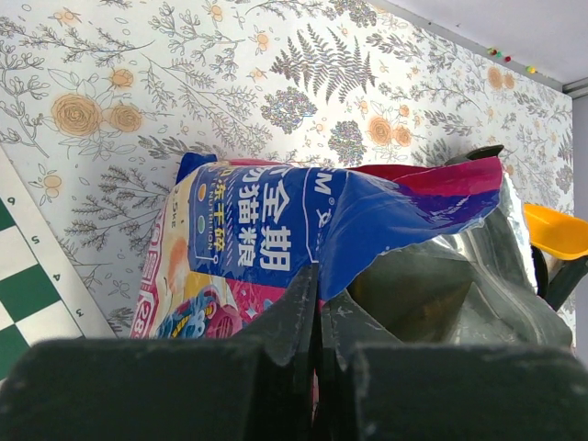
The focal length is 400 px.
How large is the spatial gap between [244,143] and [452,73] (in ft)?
1.248

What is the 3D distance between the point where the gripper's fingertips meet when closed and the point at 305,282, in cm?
2.7

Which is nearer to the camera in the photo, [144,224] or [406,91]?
[144,224]

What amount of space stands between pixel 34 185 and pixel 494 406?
412mm

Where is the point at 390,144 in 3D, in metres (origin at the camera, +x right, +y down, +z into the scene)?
(0.136, -0.106, 0.547)

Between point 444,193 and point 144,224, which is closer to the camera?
point 444,193

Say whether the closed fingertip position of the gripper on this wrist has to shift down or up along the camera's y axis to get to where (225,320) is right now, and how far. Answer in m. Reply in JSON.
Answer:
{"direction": "down", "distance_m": 0.025}

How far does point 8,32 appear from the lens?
36.2cm

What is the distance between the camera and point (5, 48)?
14.17 inches

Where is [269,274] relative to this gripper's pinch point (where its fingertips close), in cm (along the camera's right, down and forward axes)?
(-1.9, 0.2, 1.6)

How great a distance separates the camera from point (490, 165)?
15.7cm

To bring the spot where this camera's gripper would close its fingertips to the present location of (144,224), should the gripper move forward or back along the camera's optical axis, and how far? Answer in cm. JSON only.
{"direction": "forward", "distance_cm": 24.9}

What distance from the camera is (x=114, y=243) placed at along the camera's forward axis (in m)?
0.385

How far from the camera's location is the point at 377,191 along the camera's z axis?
146mm

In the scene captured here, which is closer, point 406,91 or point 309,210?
point 309,210

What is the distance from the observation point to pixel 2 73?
35.7 cm

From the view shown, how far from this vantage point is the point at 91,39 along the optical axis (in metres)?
0.389

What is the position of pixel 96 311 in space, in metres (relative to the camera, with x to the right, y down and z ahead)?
(-0.180, 0.084, 0.372)

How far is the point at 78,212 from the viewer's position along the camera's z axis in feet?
1.227

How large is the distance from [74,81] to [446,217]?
37.5 cm

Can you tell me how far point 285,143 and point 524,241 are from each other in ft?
1.101

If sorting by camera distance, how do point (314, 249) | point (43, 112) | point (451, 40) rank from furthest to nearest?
point (451, 40), point (43, 112), point (314, 249)

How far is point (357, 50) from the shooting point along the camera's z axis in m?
0.533

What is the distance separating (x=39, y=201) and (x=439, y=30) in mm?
597

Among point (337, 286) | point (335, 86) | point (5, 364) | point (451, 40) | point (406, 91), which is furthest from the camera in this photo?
point (451, 40)

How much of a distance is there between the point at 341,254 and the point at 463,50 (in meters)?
0.638

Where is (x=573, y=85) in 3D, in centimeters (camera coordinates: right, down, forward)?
(58.8, -28.3, 78.2)
